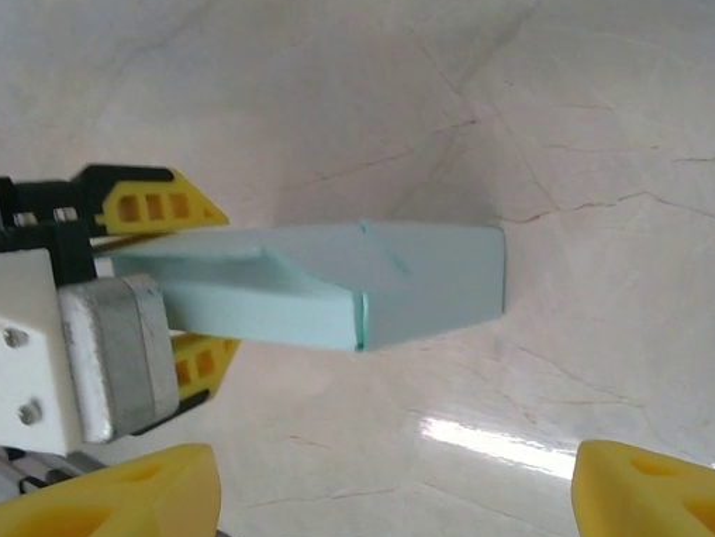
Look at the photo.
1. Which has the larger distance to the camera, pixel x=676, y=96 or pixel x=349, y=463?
pixel x=349, y=463
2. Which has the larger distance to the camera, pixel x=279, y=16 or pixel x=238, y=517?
pixel x=238, y=517
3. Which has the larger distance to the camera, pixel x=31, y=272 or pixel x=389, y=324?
pixel x=389, y=324
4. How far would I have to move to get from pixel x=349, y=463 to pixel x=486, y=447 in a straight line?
approximately 9.2 centimeters
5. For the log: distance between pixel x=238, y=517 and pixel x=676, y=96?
approximately 37.2 centimeters
